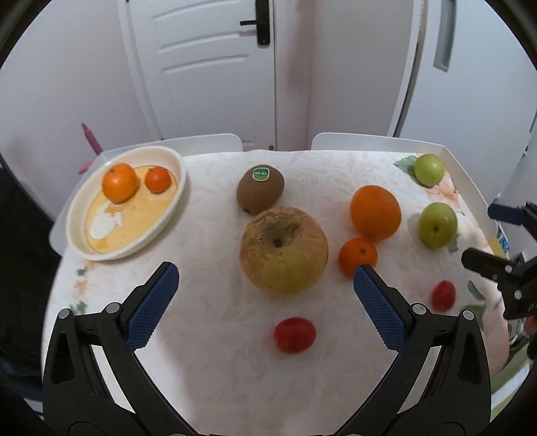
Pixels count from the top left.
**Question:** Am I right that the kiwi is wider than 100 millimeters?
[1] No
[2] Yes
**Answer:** 1

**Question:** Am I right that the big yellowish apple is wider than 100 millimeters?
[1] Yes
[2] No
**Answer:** 2

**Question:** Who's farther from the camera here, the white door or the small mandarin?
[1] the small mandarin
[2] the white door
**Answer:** 2

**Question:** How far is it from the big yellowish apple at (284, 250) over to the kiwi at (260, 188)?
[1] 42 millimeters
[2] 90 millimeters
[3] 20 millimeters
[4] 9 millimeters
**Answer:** 2

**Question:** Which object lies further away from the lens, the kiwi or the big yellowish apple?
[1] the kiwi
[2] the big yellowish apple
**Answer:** 1

